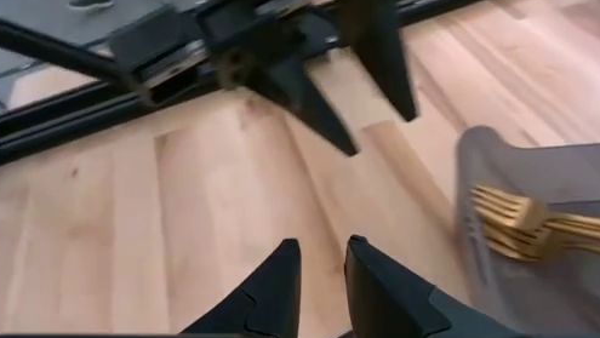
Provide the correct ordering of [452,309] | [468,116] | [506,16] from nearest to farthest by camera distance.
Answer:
[452,309], [468,116], [506,16]

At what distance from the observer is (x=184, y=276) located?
1.012 feet

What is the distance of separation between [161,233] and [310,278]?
0.141 metres

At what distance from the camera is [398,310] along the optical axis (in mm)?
73

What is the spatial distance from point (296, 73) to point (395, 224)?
0.171 m

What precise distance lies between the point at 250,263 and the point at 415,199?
14.2cm

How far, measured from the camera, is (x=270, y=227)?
0.326 m

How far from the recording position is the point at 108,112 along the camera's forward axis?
441 millimetres

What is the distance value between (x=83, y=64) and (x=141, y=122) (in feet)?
0.276

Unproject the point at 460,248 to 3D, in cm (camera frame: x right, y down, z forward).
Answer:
(11.6, 5.8, 28.6)

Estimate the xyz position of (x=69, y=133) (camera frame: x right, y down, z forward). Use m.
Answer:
(-0.263, -0.040, 0.442)

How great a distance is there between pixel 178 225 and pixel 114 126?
0.599ft

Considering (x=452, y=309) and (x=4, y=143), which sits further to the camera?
(x=4, y=143)

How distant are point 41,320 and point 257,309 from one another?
326 millimetres

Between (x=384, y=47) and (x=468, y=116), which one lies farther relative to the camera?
(x=468, y=116)

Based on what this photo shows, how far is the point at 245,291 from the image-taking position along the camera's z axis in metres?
0.072

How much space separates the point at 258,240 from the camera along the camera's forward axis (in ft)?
1.047

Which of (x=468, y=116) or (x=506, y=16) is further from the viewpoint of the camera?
(x=506, y=16)

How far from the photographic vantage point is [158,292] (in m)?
0.303

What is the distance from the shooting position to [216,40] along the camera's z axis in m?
0.171

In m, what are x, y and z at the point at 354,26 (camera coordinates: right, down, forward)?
(0.028, -0.073, 0.204)

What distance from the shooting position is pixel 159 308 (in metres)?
0.294

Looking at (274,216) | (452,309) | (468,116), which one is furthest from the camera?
(468,116)
